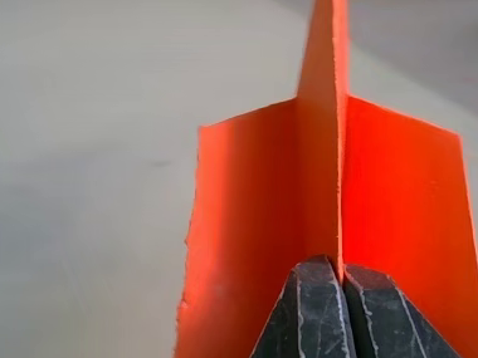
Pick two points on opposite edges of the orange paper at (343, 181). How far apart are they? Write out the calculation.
Physical span ≈ 7.0 cm
Opposite edges: (197, 188), (464, 176)
Span in the image = √((464 − 197)² + (188 − 176)²) = 267 px
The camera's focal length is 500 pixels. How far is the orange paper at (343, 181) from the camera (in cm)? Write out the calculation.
Distance = focal length × physical span / span in the image = 500 × 7.0 / 267 = 13.1 cm
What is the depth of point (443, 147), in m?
0.134
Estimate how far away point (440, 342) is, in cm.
7.1
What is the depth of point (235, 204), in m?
0.124
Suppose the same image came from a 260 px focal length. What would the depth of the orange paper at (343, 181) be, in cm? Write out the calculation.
Distance = focal length × physical span / span in the image = 260 × 7.0 / 267 = 6.8 cm
